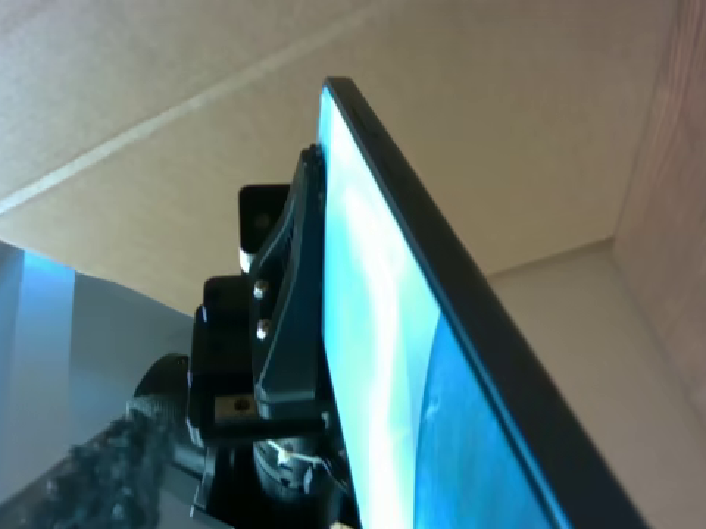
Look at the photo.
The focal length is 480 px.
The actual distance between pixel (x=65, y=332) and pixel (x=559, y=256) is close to 289.2 cm.
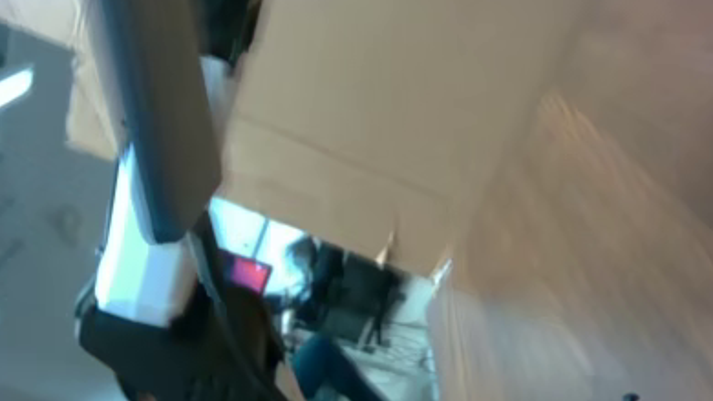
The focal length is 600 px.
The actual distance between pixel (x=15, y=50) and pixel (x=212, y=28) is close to 428.7 cm.
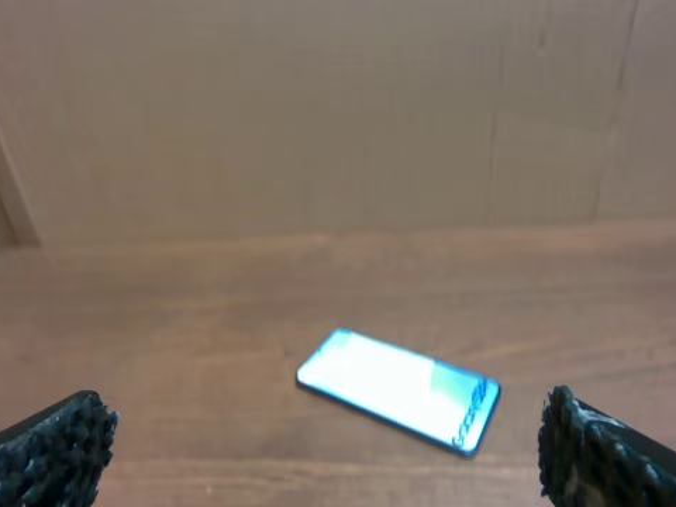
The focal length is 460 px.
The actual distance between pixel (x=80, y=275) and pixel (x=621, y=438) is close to 66.6 cm.
